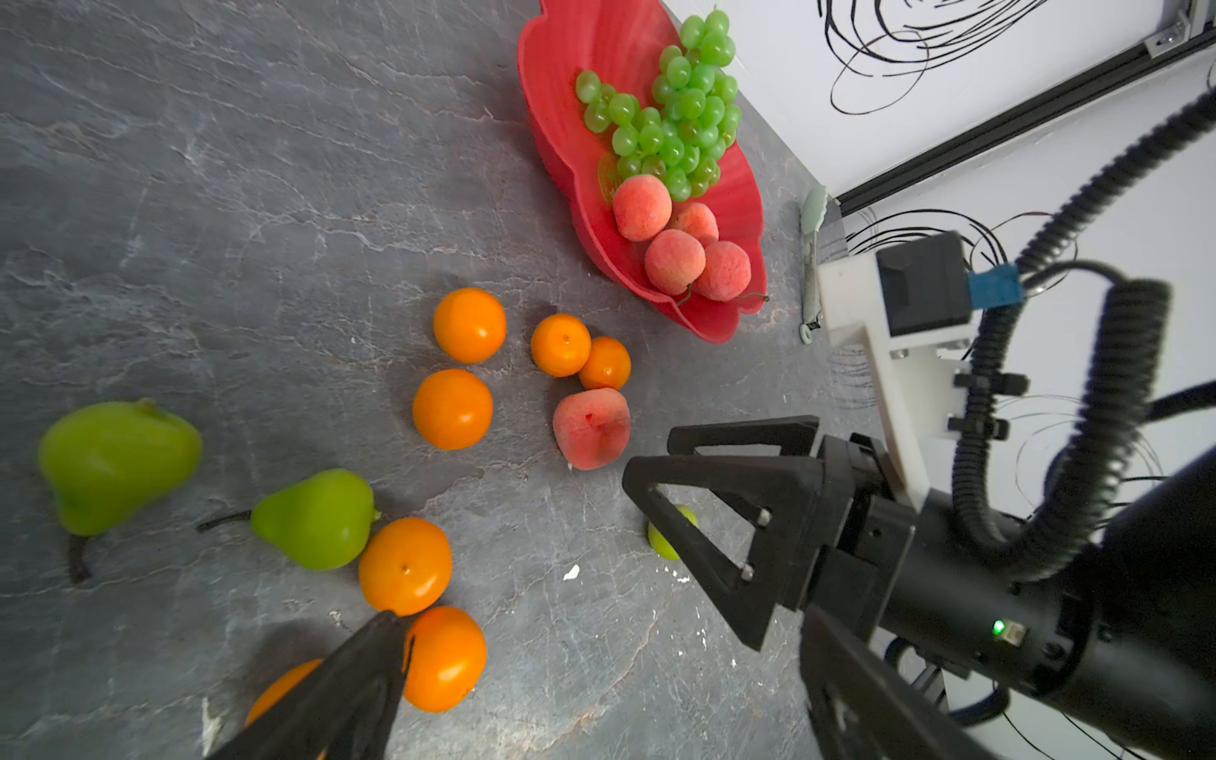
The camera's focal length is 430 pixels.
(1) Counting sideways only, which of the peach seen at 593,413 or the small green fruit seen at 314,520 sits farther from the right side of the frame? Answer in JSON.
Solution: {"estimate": "the small green fruit"}
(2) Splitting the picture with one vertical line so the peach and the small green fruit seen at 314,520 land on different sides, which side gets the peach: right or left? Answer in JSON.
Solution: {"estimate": "right"}
